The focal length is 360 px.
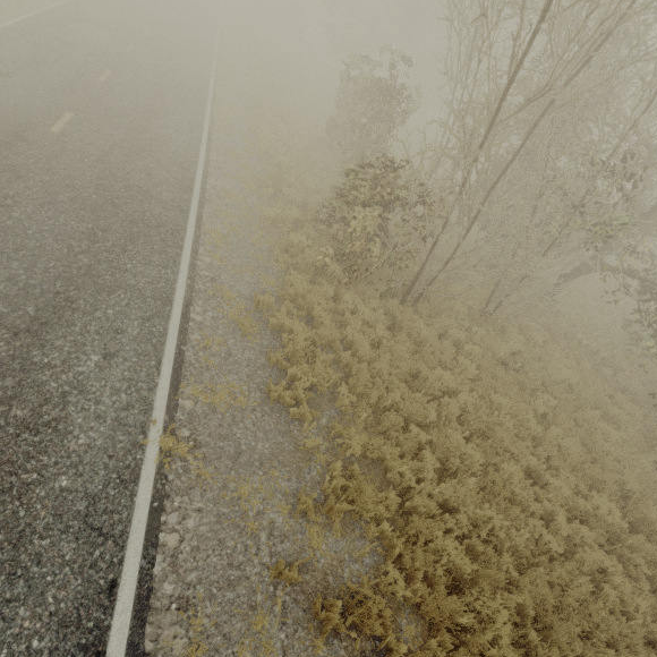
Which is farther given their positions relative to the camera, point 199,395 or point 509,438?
point 509,438

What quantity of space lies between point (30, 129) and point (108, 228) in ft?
13.9

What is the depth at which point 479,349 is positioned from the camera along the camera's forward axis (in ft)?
32.8

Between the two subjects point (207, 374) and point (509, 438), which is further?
point (509, 438)

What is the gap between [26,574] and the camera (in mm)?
3864

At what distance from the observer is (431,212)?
28.9 ft

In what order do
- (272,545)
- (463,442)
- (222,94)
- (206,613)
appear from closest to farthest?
(206,613) → (272,545) → (463,442) → (222,94)

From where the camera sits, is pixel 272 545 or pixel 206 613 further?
pixel 272 545

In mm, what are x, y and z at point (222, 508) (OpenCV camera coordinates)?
(-1489, 2531, 5181)

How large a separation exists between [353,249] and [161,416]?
237 inches

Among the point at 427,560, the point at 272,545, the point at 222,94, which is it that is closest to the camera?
the point at 272,545

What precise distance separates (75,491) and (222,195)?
9043 mm

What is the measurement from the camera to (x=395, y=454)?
22.2ft

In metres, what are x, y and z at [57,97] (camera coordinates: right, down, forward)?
(-8.10, -6.90, 10.92)

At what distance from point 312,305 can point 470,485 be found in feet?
16.5

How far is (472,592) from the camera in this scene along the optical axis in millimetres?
5479

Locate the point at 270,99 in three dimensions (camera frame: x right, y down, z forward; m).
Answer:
(-3.20, -12.69, 19.93)

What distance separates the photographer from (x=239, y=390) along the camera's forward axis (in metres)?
6.62

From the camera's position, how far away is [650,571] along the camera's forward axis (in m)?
7.29

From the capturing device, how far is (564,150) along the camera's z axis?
35.5 feet

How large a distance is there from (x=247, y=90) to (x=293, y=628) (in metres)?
21.6

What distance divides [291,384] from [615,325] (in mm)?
16086
